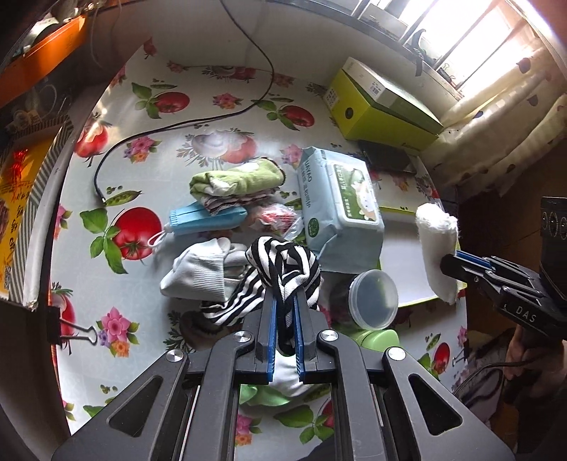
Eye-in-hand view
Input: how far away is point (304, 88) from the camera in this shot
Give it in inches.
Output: 17.2 inches
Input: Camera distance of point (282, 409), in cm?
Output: 20.4 centimeters
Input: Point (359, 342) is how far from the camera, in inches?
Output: 8.8 inches
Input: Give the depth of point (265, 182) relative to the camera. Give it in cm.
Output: 24.7 centimeters
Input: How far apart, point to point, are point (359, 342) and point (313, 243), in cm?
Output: 13.4 centimeters
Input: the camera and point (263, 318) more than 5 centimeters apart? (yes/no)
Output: yes
